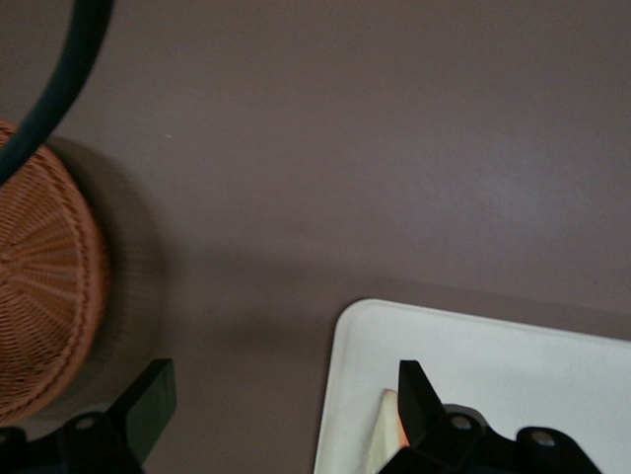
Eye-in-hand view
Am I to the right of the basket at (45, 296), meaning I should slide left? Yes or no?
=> yes
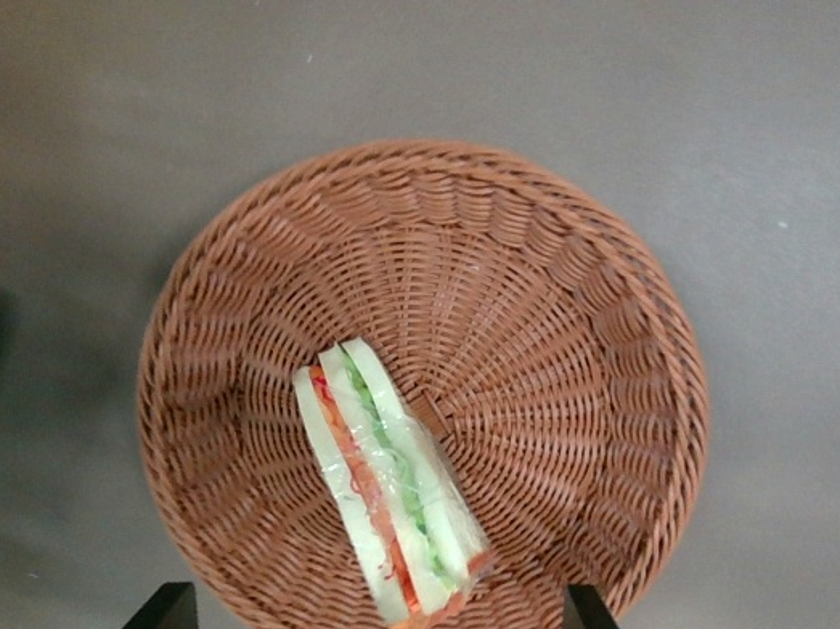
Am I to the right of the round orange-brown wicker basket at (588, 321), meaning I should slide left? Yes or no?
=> no
